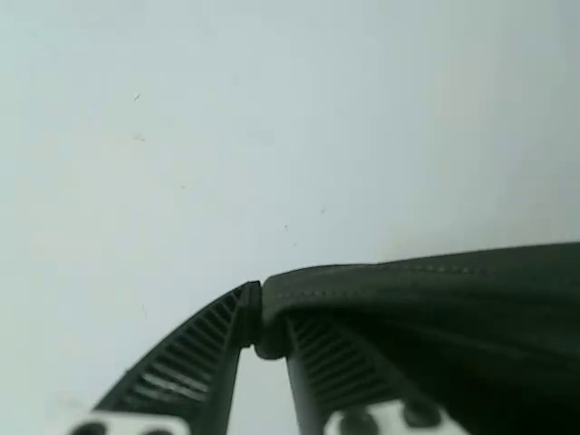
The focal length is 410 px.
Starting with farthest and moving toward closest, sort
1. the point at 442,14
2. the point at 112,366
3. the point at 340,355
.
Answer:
the point at 112,366 → the point at 442,14 → the point at 340,355

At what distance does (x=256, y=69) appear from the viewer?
0.840 feet

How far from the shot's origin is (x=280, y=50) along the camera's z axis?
9.99 inches

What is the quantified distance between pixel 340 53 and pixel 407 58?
4.1cm

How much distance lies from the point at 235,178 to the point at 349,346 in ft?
0.59

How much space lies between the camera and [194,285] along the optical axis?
268 mm

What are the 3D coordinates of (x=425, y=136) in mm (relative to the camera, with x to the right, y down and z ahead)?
(84, -51, 253)

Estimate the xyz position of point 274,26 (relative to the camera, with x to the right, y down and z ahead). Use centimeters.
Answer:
(-0.9, -11.8, 25.3)

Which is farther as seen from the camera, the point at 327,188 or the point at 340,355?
the point at 327,188

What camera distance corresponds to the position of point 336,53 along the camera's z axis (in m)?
0.25

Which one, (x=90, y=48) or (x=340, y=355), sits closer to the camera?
(x=340, y=355)

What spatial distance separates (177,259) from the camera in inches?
10.58

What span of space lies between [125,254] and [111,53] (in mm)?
128

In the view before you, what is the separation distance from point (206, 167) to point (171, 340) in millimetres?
176

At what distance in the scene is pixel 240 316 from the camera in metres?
0.12

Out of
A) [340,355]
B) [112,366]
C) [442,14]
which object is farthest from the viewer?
[112,366]

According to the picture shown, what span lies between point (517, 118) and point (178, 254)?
0.23 meters

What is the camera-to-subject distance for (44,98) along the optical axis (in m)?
0.26

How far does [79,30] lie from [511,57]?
0.27 meters

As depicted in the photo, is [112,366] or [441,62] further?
[112,366]

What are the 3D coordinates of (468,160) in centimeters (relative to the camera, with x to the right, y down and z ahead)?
(11.0, -3.6, 25.1)

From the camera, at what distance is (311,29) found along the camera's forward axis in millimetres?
251

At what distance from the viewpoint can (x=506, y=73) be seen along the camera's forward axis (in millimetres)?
245
